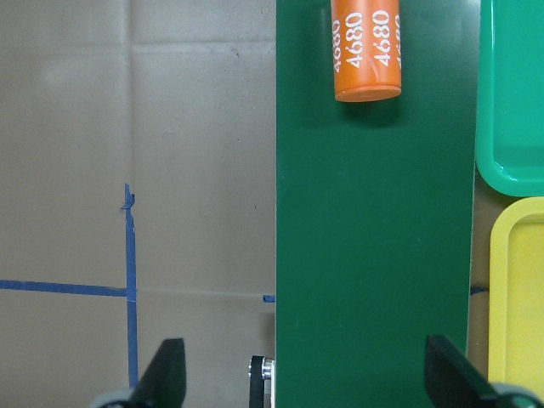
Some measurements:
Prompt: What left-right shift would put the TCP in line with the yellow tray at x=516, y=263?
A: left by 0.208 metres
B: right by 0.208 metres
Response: B

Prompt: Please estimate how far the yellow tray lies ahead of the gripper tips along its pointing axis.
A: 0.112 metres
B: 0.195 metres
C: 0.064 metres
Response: B

